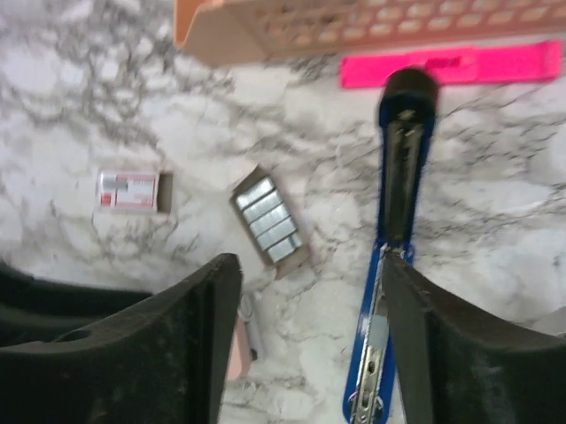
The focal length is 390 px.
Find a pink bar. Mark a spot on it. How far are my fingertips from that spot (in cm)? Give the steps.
Where the fingertips would meet: pixel (310, 262), depth ~ 14.9 cm
Pink bar: pixel (523, 63), depth ~ 27.2 cm
Forward = object depth - fingertip depth = 27.2 - 14.9 = 12.3 cm
Right of the fingertips ~ 14.8 cm
Down from the fingertips ~ -12.6 cm
Straight-line distance = sqrt(forward**2 + right**2 + down**2) = sqrt(12.3**2 + 14.8**2 + (-12.6)**2) = 23.0 cm
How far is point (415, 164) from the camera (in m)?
0.189
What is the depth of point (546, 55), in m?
0.265
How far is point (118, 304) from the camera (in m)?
0.276
